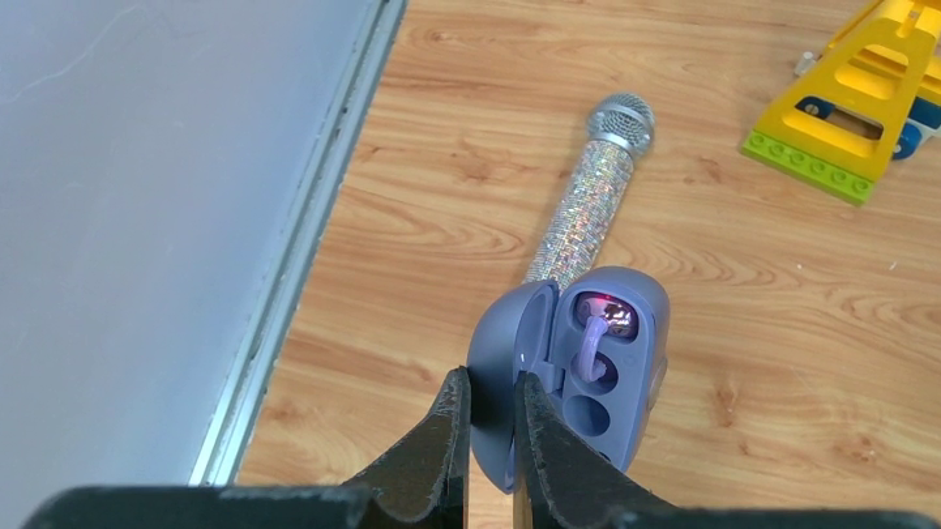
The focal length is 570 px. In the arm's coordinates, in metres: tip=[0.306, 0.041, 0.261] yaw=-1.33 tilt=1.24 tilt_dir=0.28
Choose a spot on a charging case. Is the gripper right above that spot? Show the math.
Charging case: at (602, 367)
Spot straight below the gripper: (538, 468)
Error right in the picture ~ 0.028 m
Error up in the picture ~ 0.004 m
Picture right, in the arm's axes = (cos(yaw), sin(yaw)) = (cos(-1.33), sin(-1.33)) = (0.238, -0.971)
Picture up, in the arm's axes = (-sin(yaw), cos(yaw)) = (0.971, 0.238)
Move = error right * picture right + error up * picture up = 0.028 * (0.238, -0.971) + 0.004 * (0.971, 0.238) = (0.011, -0.026) m
Goal = tip + move = (0.306, 0.041) + (0.011, -0.026) = (0.317, 0.015) m
Length of the move = sqrt(0.011**2 + (-0.026)**2) = 0.028 m
Lined up (within 0.02 m)? 0.028 >= 0.02, so no
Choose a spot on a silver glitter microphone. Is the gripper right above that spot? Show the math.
Silver glitter microphone: at (584, 209)
Spot straight below the gripper: (538, 468)
Error right in the picture ~ 0.037 m
Error up in the picture ~ 0.172 m
Picture right, in the arm's axes = (cos(yaw), sin(yaw)) = (cos(-1.33), sin(-1.33)) = (0.238, -0.971)
Picture up, in the arm's axes = (-sin(yaw), cos(yaw)) = (0.971, 0.238)
Move = error right * picture right + error up * picture up = 0.037 * (0.238, -0.971) + 0.172 * (0.971, 0.238) = (0.176, 0.005) m
Goal = tip + move = (0.306, 0.041) + (0.176, 0.005) = (0.482, 0.046) m
Length of the move = sqrt(0.176**2 + 0.005**2) = 0.176 m
Lined up (within 0.02 m)? 0.176 >= 0.02, so no
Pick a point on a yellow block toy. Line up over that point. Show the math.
Yellow block toy: at (876, 90)
Spot straight below the gripper: (538, 468)
Error right in the picture ~ 0.218 m
Error up in the picture ~ 0.218 m
Picture right, in the arm's axes = (cos(yaw), sin(yaw)) = (cos(-1.33), sin(-1.33)) = (0.238, -0.971)
Picture up, in the arm's axes = (-sin(yaw), cos(yaw)) = (0.971, 0.238)
Move = error right * picture right + error up * picture up = 0.218 * (0.238, -0.971) + 0.218 * (0.971, 0.238) = (0.264, -0.160) m
Goal = tip + move = (0.306, 0.041) + (0.264, -0.160) = (0.570, -0.119) m
Length of the move = sqrt(0.264**2 + (-0.160)**2) = 0.309 m
Lined up already (within 0.02 m)? 0.309 >= 0.02, so no
